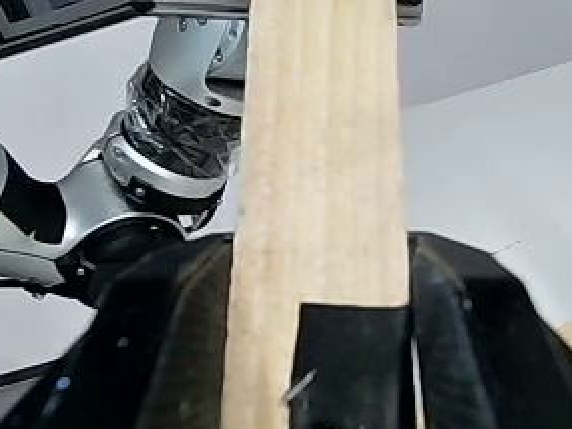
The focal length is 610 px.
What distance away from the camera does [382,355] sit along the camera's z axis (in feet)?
0.30

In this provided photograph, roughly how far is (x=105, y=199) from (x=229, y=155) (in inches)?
2.88

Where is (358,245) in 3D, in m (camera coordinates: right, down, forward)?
(0.012, 0.005, 0.102)

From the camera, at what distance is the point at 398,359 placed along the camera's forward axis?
0.09 metres

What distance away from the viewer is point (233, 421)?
92 mm

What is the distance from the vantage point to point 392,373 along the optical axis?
0.09 metres

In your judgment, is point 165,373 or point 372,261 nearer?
point 165,373

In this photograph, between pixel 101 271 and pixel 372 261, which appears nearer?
pixel 372 261

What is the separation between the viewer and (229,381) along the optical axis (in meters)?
0.10

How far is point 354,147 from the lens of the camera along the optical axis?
11.1 centimetres

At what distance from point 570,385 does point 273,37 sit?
88 millimetres

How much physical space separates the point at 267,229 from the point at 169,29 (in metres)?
0.21

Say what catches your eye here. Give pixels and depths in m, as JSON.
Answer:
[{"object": "black cap", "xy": [358, 377], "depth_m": 0.091}]

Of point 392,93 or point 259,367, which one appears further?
point 392,93

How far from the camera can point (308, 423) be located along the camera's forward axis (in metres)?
0.09

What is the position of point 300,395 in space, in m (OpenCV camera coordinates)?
(0.002, 0.027, 0.091)

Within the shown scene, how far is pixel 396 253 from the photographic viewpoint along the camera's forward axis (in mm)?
101

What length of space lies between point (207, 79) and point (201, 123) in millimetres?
30
